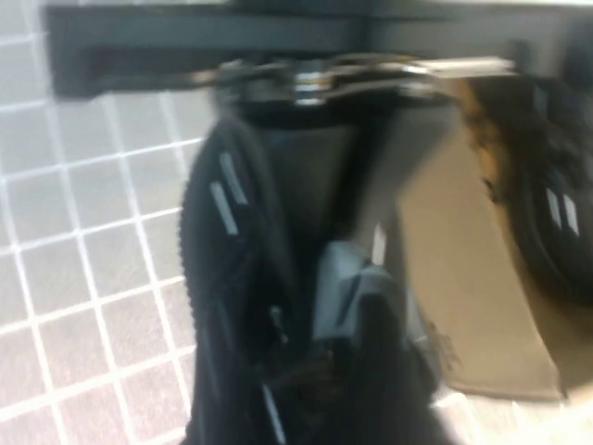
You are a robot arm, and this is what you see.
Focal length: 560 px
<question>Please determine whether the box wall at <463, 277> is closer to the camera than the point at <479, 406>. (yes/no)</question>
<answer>Yes</answer>
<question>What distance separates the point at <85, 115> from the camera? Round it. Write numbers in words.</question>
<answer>Forty centimetres</answer>
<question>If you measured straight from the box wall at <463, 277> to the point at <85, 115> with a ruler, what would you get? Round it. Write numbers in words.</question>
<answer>Twenty-eight centimetres</answer>
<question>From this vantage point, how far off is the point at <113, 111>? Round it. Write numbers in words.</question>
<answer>Forty centimetres</answer>
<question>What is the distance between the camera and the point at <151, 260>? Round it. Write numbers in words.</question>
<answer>Thirty-nine centimetres</answer>
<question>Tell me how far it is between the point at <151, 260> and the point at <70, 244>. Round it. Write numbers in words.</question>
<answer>Five centimetres</answer>
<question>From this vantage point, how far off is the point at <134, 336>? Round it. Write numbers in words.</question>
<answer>Thirty-eight centimetres</answer>
